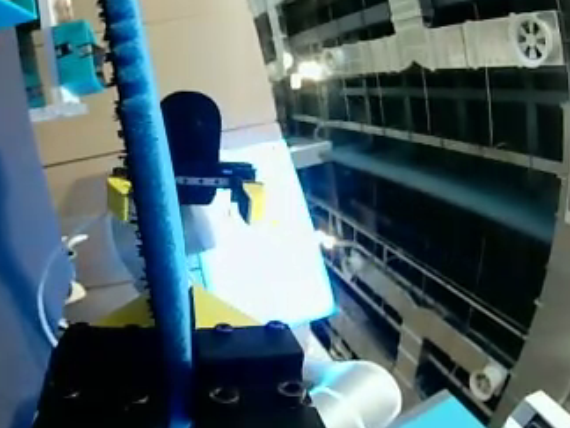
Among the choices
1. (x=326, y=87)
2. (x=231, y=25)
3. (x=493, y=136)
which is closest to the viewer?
(x=231, y=25)

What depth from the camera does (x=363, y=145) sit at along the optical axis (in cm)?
595.5

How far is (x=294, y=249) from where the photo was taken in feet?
6.647

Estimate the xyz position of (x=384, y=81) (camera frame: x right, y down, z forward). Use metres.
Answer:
(1.582, -1.884, 5.268)

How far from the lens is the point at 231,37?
2.243m

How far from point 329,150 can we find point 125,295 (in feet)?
16.257

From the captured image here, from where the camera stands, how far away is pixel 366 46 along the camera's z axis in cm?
486.7

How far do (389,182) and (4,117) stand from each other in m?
5.375

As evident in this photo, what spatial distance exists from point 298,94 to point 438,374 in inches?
222.04

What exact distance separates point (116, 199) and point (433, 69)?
4.550m

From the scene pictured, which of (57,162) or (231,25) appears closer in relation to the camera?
(57,162)

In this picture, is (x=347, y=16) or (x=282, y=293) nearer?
(x=282, y=293)

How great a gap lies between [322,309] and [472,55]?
3136 millimetres

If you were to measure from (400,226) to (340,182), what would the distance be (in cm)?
147.4

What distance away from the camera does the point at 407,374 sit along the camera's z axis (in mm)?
5970

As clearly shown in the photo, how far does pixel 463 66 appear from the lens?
355.1cm

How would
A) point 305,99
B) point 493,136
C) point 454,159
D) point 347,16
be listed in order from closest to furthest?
point 493,136 < point 454,159 < point 347,16 < point 305,99

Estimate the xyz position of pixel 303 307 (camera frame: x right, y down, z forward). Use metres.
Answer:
(0.115, 0.499, 1.970)

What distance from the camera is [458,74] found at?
409.5 cm

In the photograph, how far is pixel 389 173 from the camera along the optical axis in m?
5.324

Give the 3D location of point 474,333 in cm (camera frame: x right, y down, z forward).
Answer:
(275.4, 175.7, 462.1)

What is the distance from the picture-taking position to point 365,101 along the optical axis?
5.713 m
